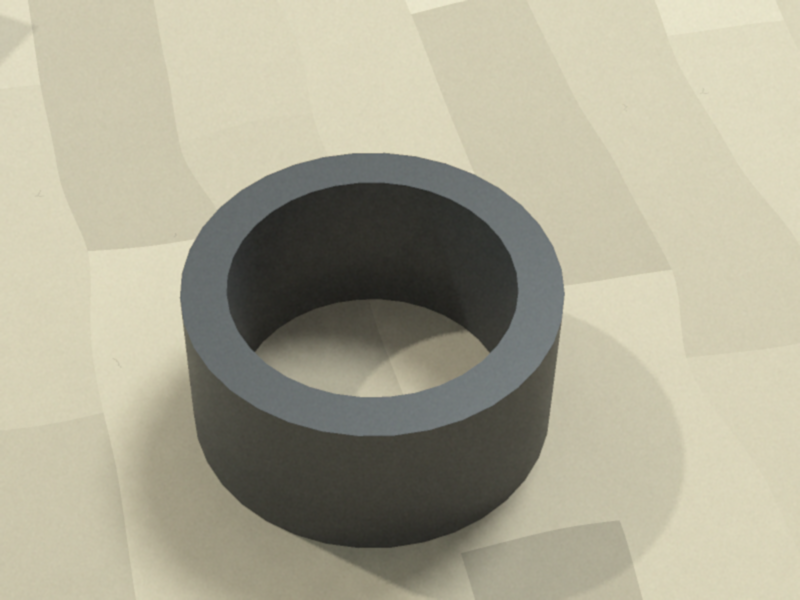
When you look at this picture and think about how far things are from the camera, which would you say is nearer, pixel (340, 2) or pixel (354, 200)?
pixel (354, 200)
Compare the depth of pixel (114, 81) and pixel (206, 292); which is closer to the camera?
pixel (206, 292)
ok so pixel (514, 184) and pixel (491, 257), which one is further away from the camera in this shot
pixel (514, 184)
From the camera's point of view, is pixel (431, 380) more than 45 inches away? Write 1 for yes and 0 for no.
0
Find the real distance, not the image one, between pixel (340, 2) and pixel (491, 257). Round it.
approx. 7 inches
